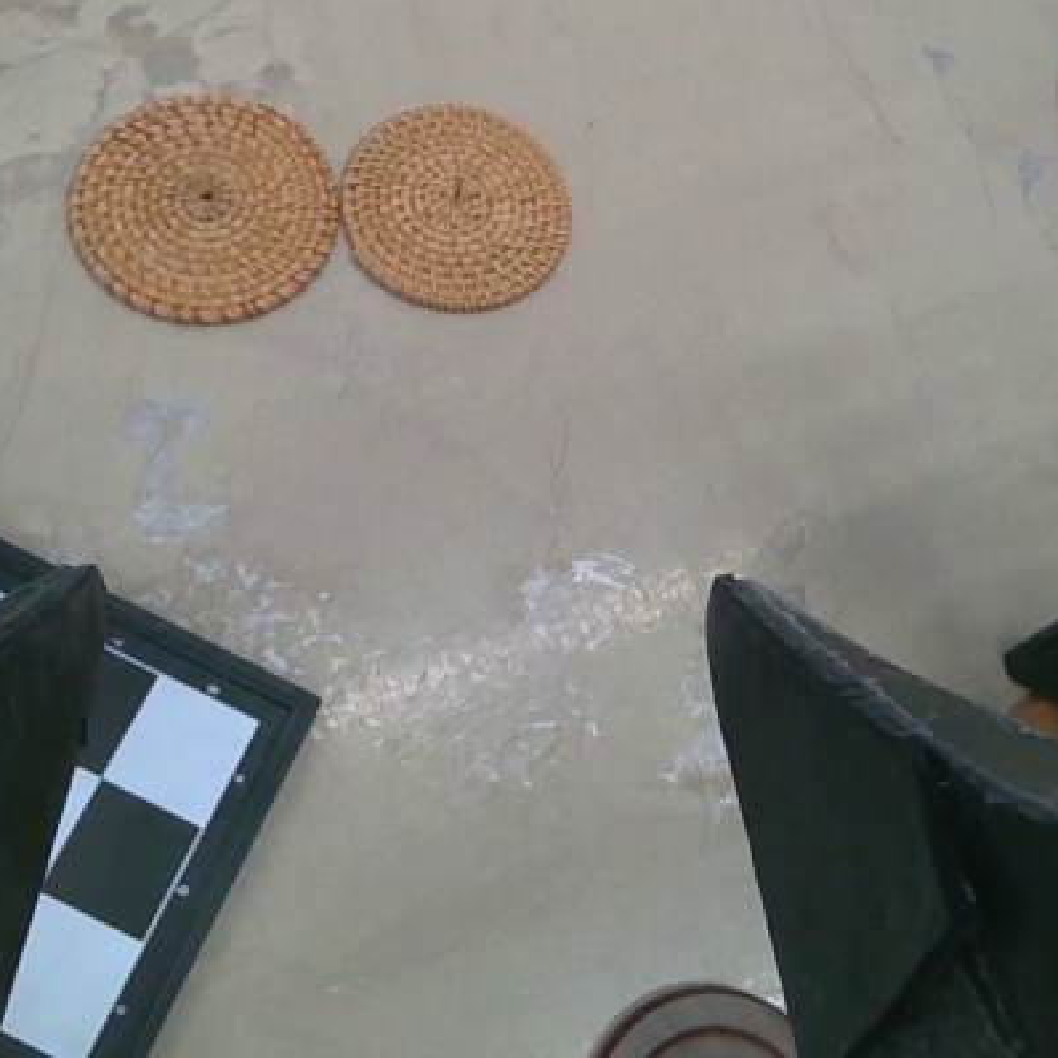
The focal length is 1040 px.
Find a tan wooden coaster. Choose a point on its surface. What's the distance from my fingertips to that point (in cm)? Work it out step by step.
Where the fingertips would meet: pixel (403, 600), depth ≈ 14.8 cm
Tan wooden coaster: pixel (206, 200), depth ≈ 41.9 cm
Forward = object depth - fingertip depth = 41.9 - 14.8 = 27.1 cm
Right of the fingertips ≈ -9.5 cm
Down from the fingertips ≈ -11.7 cm
Total distance = √(forward² + right² + down²) = √(27.1² + (-9.5)² + (-11.7)²) = 31.0 cm
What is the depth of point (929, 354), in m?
0.45
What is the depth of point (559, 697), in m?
0.37
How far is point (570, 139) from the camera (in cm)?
46.2
